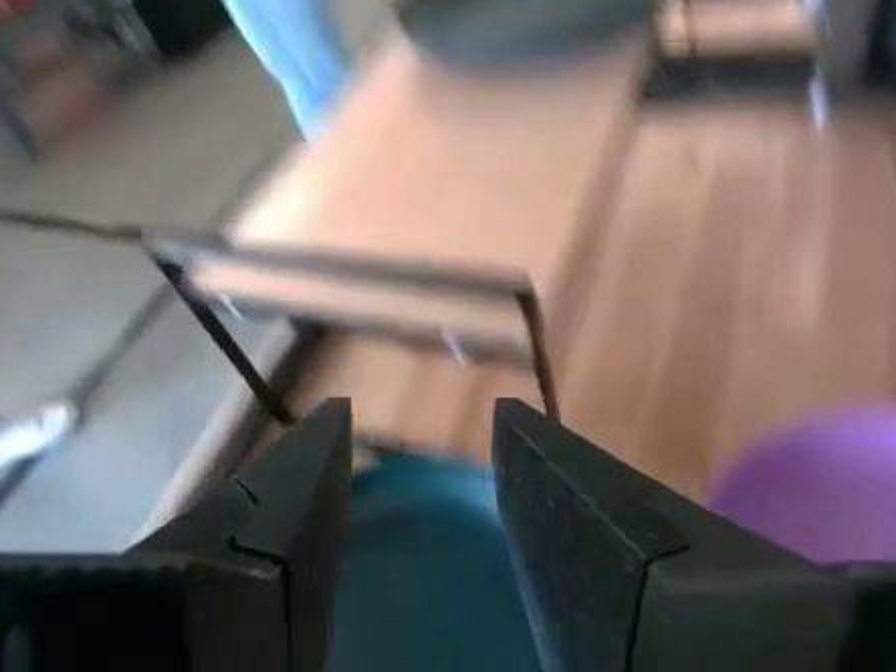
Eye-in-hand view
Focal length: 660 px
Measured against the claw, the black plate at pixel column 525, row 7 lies right.
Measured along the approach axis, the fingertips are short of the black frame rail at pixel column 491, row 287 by 14 centimeters.
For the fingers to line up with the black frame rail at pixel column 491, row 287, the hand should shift 3 centimeters right.
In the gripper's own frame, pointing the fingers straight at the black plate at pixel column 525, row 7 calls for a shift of 9 centimeters right and 10 centimeters up.
